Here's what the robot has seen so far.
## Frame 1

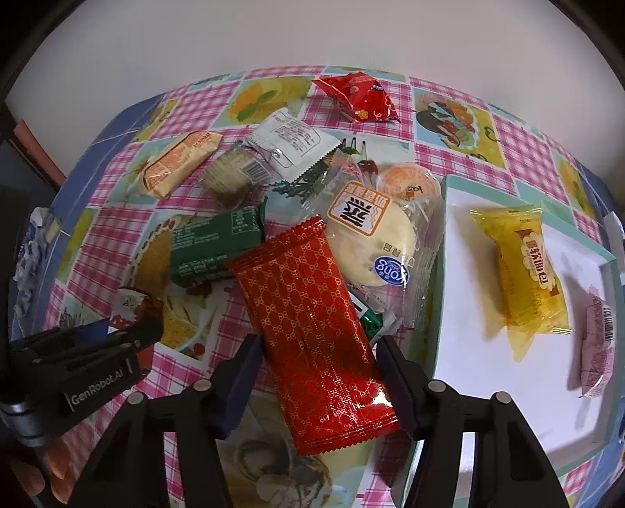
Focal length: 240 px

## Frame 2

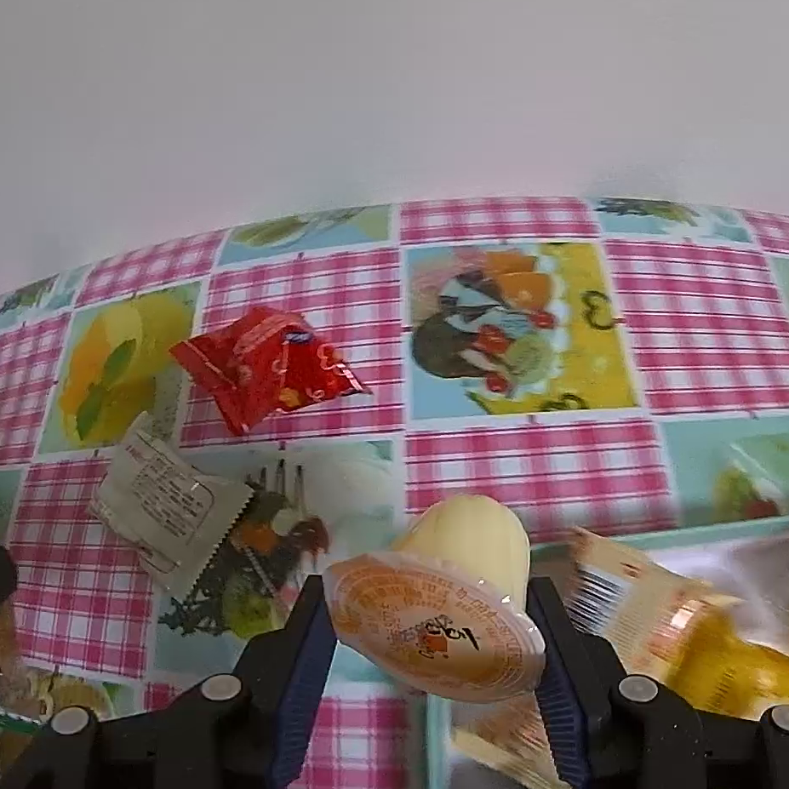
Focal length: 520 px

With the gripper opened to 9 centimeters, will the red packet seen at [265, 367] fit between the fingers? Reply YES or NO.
YES.
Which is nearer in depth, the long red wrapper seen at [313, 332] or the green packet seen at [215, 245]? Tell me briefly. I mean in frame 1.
The long red wrapper is nearer the lens.
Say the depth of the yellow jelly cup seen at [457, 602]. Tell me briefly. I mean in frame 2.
9.1 centimeters or so.
